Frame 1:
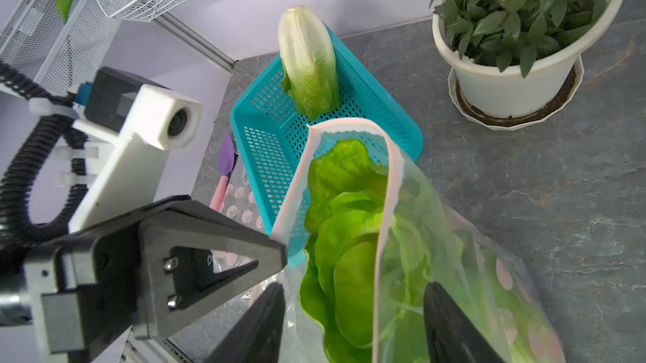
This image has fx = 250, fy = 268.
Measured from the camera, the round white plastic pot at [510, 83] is 10.5 inches away.
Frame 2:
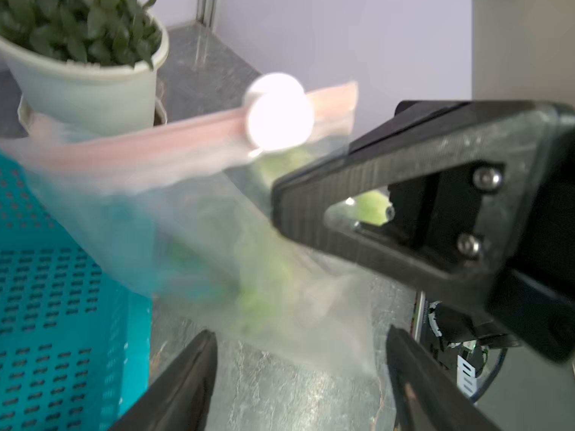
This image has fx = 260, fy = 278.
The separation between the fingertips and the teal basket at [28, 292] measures 12.3 inches.
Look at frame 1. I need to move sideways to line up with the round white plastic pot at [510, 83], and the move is 6.6 inches right.
